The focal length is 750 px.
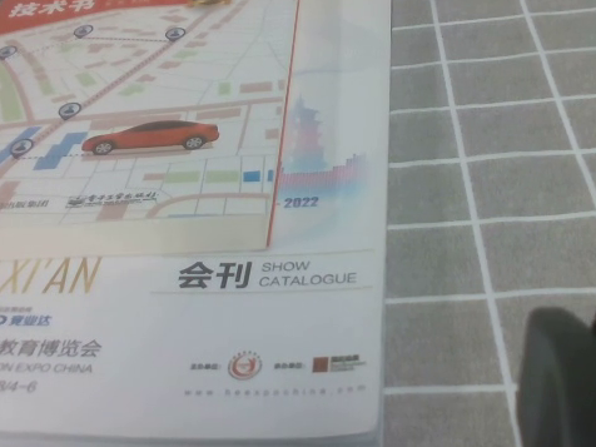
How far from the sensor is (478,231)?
0.944 ft

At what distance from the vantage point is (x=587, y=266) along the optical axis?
10.48 inches

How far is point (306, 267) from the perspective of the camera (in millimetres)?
278

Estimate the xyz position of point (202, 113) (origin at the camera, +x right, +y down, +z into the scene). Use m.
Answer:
(-0.044, -0.051, 0.349)

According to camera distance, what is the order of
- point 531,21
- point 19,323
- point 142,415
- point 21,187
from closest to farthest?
1. point 142,415
2. point 19,323
3. point 21,187
4. point 531,21

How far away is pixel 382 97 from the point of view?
1.142ft

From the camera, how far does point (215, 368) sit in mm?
254

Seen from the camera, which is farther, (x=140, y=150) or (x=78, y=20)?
(x=78, y=20)

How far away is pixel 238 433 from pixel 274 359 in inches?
1.06

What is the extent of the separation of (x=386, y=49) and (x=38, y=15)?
8.07 inches

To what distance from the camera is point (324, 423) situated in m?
0.233

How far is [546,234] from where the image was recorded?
0.280m

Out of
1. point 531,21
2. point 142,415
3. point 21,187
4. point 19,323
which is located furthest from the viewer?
point 531,21

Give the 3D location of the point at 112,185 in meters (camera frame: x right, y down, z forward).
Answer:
(-0.079, -0.016, 0.323)

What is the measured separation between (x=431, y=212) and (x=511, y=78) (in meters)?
0.097

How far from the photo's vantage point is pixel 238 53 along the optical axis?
0.381 m

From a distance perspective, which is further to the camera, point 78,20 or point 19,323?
point 78,20

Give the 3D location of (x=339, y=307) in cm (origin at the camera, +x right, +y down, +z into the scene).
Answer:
(1.5, 2.9, 26.2)

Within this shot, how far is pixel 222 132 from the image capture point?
0.336 metres

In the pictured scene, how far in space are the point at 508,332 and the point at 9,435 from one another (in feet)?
0.556

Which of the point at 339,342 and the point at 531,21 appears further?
the point at 531,21

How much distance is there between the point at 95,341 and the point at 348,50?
196 mm

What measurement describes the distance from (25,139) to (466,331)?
223 millimetres
